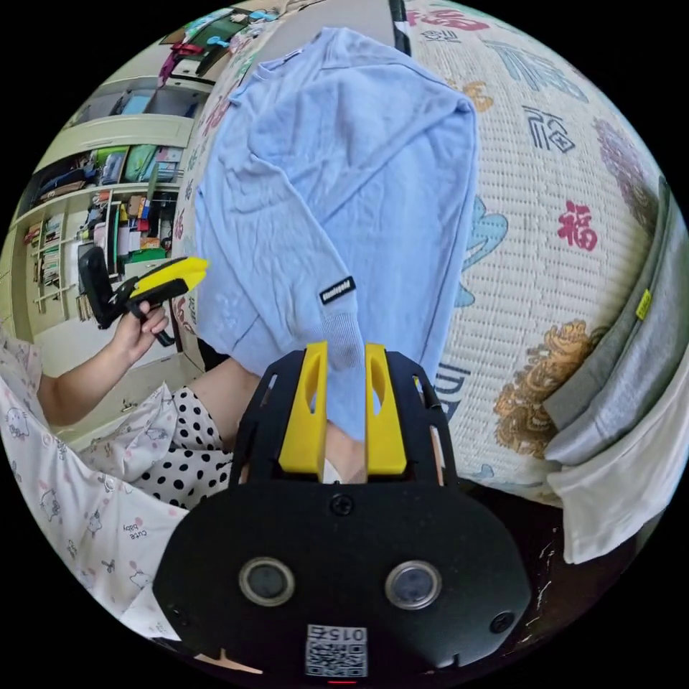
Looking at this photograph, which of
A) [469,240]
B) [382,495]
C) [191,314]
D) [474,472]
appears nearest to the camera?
[382,495]

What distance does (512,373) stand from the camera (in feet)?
0.67

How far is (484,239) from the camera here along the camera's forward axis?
0.18 metres

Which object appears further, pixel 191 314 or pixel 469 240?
pixel 191 314

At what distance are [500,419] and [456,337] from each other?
0.465 feet

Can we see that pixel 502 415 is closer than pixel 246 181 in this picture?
Yes

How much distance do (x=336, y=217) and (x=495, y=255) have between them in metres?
0.21

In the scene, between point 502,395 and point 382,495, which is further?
point 502,395

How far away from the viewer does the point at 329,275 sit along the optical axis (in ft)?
0.91

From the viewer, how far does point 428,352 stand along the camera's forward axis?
0.25 m

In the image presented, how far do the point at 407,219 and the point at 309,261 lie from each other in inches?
6.16

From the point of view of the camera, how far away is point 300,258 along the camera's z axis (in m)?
0.30

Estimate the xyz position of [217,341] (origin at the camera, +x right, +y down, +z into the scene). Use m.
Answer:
(-0.386, -0.030, 0.533)

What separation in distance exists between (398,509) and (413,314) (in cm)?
23.5

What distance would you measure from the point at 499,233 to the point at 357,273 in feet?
0.62

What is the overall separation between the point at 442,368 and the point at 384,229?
201mm

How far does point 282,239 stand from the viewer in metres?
0.30

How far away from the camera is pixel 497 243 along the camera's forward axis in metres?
0.17

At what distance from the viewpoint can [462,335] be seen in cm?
22.8

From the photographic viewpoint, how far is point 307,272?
0.974 ft

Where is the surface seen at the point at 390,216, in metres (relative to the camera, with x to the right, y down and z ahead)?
(0.056, -0.169, 0.215)

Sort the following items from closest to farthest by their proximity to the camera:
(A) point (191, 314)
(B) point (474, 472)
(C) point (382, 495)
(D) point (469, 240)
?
(C) point (382, 495), (D) point (469, 240), (B) point (474, 472), (A) point (191, 314)

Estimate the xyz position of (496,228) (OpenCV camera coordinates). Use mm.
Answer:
(176, -143, 168)
